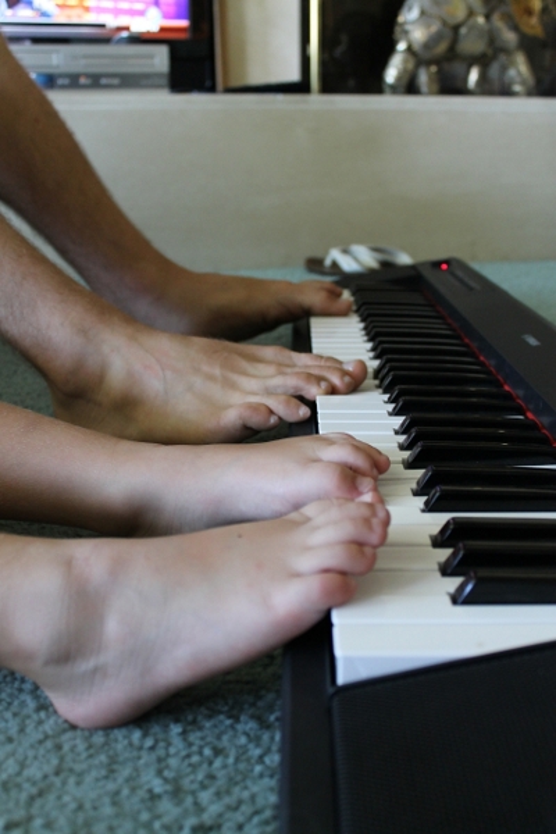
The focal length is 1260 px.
<question>What's the biggest dimension of the black piano key at pixel (473, 435)? Reply in plain English.</question>
<answer>At its longest, the black piano key at pixel (473, 435) measures roughly 9.0 cm.</answer>
